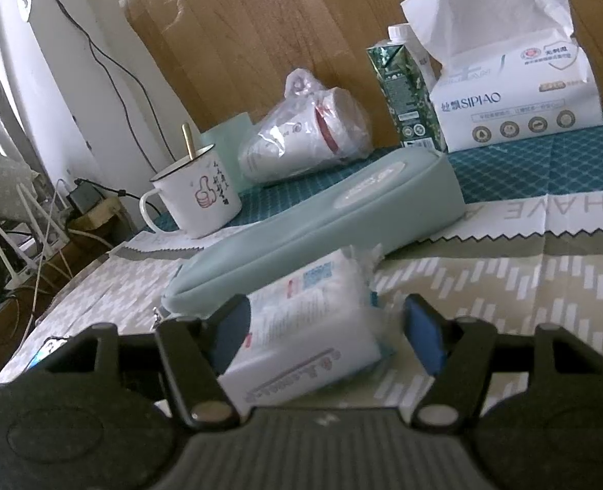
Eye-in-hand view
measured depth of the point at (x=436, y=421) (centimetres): 5.6
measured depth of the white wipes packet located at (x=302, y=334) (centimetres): 12.4
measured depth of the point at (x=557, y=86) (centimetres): 20.9
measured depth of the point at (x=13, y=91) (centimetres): 75.9
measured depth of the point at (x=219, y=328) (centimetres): 10.0
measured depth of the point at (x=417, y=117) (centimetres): 30.1
